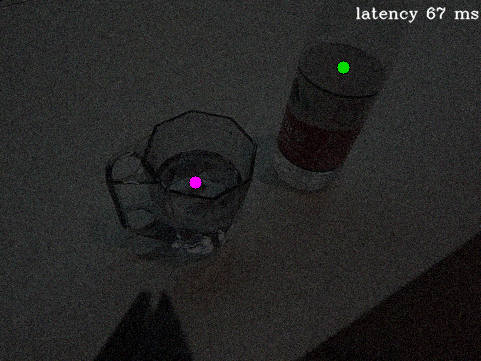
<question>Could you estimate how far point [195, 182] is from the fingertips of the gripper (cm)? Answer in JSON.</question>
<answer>{"result_cm": 26.9}</answer>
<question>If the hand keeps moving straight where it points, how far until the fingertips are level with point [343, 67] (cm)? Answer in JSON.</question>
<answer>{"result_cm": 22.2}</answer>
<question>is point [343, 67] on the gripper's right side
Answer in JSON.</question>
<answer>{"result": true}</answer>
